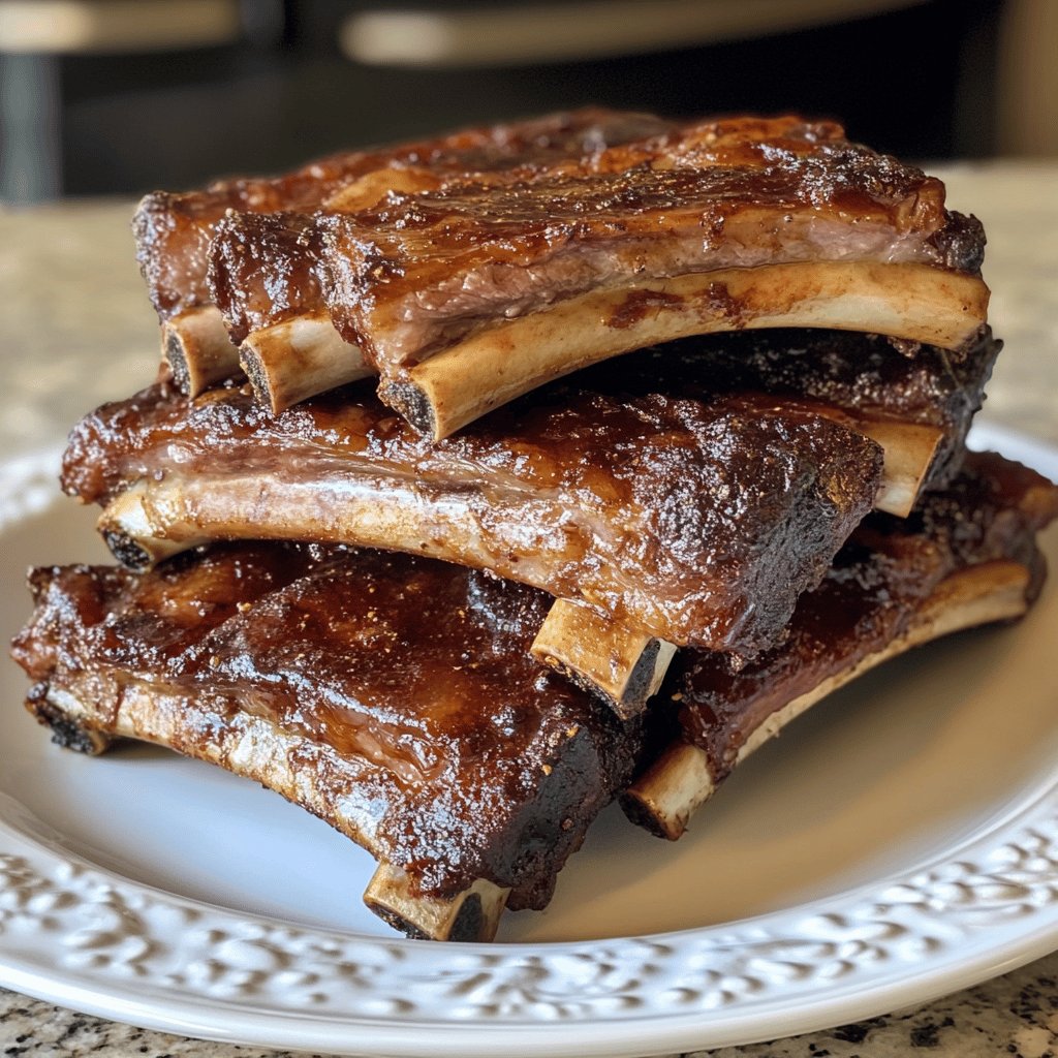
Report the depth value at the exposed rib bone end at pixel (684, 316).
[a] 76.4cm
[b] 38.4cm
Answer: [b]
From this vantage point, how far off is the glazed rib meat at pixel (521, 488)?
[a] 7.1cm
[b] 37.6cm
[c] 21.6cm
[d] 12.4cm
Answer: [b]
